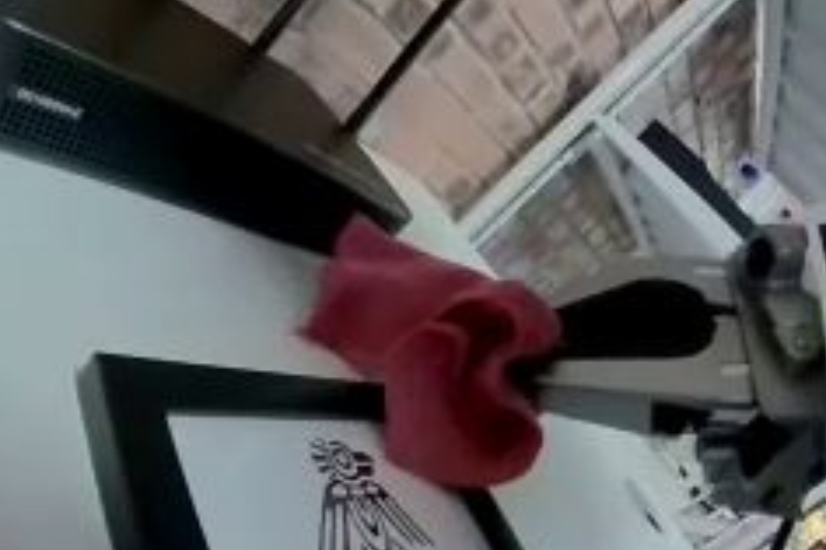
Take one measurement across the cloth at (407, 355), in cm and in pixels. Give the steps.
True span ≈ 10.7 cm
Endpoints: (308, 315), (538, 409)
Span in the image = sqrt((538 - 308)^2 + (409 - 315)^2) = 248 px
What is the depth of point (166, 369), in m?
0.137
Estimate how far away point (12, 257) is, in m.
0.138
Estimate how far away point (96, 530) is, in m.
0.106
